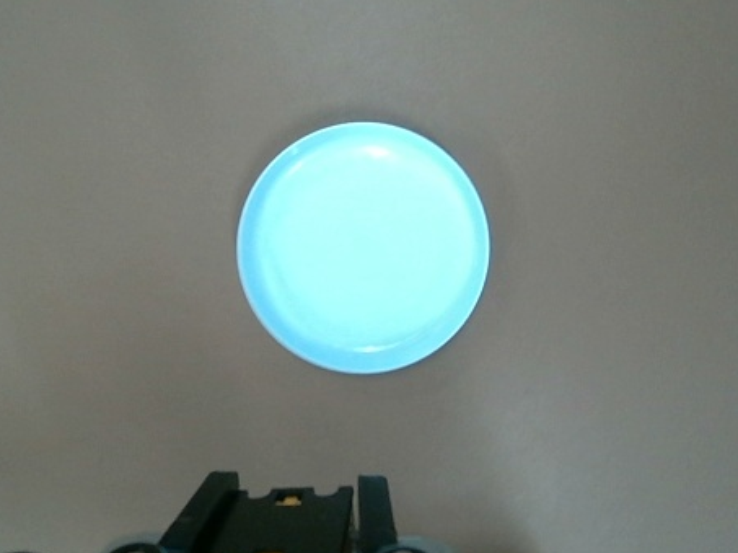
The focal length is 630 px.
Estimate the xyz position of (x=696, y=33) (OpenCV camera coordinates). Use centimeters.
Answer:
(23.2, -17.2, 46.4)

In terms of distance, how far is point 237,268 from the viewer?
491 millimetres

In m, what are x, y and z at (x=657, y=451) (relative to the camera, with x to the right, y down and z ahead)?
(0.229, 0.139, 0.510)

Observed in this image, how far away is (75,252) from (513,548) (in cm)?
43.1

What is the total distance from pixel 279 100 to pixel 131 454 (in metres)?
0.313

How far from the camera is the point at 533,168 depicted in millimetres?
478

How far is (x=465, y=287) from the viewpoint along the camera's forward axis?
48.1 centimetres

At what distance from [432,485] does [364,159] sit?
26.7 cm

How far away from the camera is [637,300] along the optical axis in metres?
0.492

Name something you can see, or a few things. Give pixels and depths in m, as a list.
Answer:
- blue plate (364, 250): 0.483 m

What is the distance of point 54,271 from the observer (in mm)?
491

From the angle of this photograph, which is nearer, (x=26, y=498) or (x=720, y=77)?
(x=720, y=77)

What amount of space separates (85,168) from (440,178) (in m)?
0.273

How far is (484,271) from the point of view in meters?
0.469

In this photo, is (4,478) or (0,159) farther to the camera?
(4,478)

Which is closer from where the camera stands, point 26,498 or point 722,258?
point 722,258

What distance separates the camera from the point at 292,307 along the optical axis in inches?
19.24

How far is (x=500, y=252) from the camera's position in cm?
48.8
